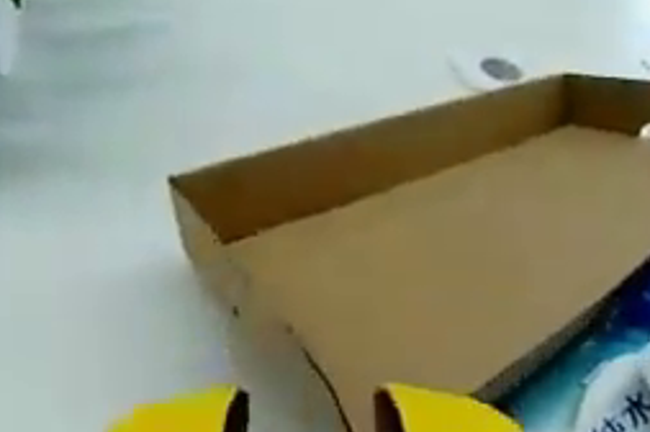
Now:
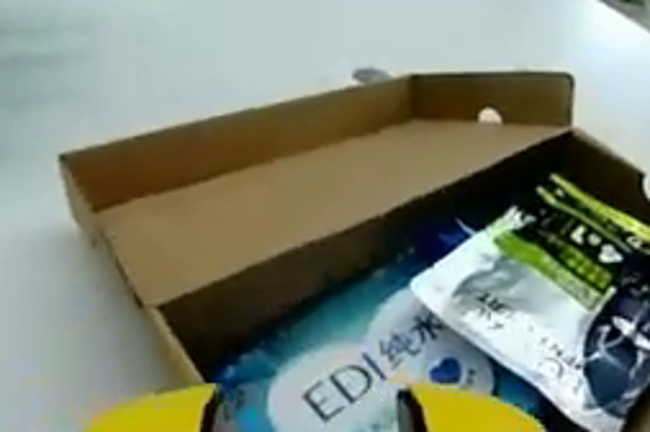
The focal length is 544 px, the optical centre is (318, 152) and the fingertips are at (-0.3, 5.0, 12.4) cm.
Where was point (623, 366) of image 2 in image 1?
out of view
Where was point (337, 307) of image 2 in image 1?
[544, 387]
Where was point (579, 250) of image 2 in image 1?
out of view
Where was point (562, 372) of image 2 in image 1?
out of view
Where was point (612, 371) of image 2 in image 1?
out of view
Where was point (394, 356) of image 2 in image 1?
out of view
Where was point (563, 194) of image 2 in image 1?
out of view
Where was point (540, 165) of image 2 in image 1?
out of view
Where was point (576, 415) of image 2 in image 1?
out of view
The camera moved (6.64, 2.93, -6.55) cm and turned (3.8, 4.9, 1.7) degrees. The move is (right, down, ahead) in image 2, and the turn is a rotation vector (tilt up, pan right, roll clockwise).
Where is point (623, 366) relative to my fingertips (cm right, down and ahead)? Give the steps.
Same point in image 1: out of view, so can't triangulate
Depth by eye ≈ 20.6 cm
Right of the camera ≈ 13.9 cm
Down from the camera ≈ 9.8 cm
Offset = (right, down, depth) - fingertips = (13.9, 9.8, 20.6) - (-0.3, 5.0, 12.4) = (14.2, 4.8, 8.2) cm
If I closed now, would that point be between the fingertips? no
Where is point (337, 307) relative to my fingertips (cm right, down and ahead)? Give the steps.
Same point in image 1: (544, 387)
Lens distortion: too large to triangulate
Depth by eye ≈ 25.1 cm
Right of the camera ≈ 0.9 cm
Down from the camera ≈ 7.3 cm
Offset = (right, down, depth) - fingertips = (0.9, 7.3, 25.1) - (-0.3, 5.0, 12.4) = (1.2, 2.3, 12.7) cm
If I closed now, would that point be between the fingertips? no
